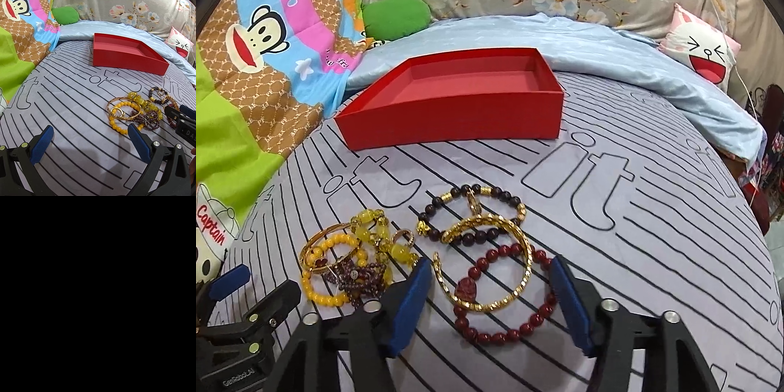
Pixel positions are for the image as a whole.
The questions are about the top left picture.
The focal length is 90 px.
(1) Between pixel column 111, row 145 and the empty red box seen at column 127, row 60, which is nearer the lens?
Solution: Pixel column 111, row 145
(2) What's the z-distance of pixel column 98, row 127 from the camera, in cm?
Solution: Approximately 13.2 cm
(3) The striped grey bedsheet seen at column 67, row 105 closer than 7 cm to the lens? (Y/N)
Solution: N
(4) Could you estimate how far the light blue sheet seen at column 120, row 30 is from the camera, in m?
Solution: Approximately 0.566 m
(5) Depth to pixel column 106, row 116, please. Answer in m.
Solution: Approximately 0.146 m
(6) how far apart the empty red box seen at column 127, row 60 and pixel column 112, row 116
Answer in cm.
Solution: Approximately 15.7 cm
